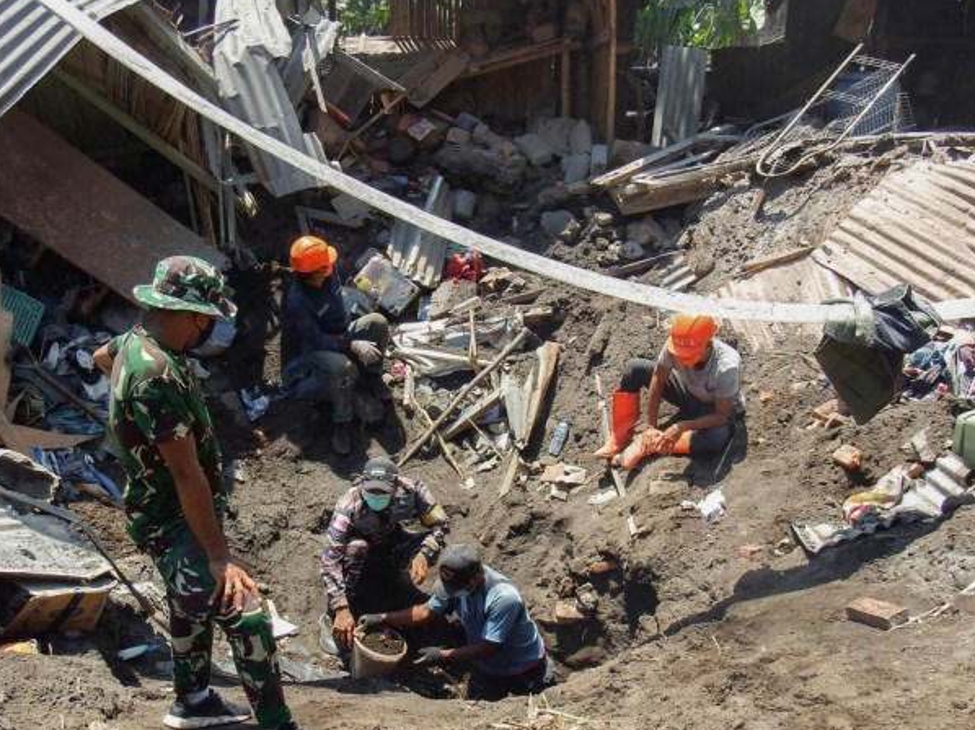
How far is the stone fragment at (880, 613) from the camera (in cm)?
519.1
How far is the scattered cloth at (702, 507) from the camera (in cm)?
697.5
